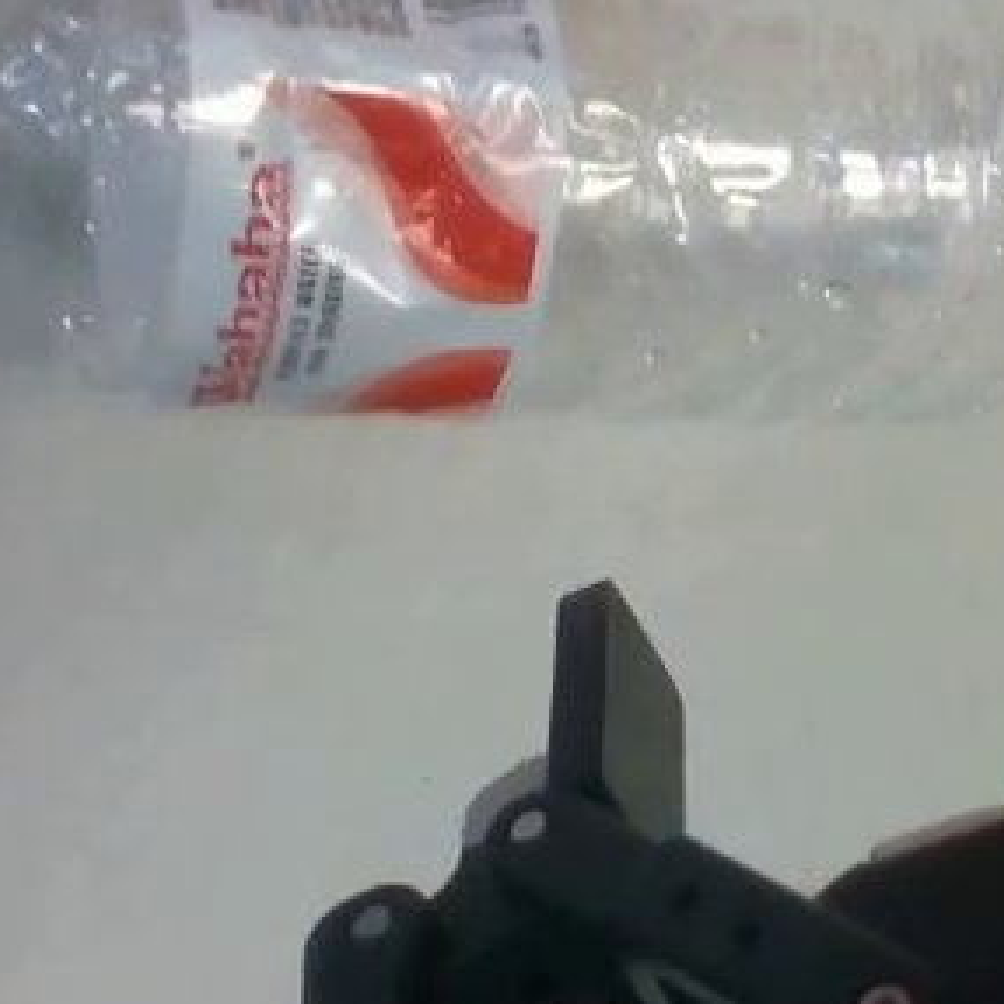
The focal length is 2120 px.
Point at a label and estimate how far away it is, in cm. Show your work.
Location: (379, 110)
Edges: (191, 153), (566, 167)
Apparent span = √((566 − 191)² + (167 − 153)²) = 375 px
Real span ≈ 4.7 cm
Distance from the camera = focal length × real span / apparent span = 2120 × 4.7 / 375 = 26.6 cm
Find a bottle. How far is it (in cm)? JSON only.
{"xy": [334, 162], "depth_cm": 26.1}
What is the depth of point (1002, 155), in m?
0.304
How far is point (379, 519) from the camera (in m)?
0.379
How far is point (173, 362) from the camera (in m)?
0.272
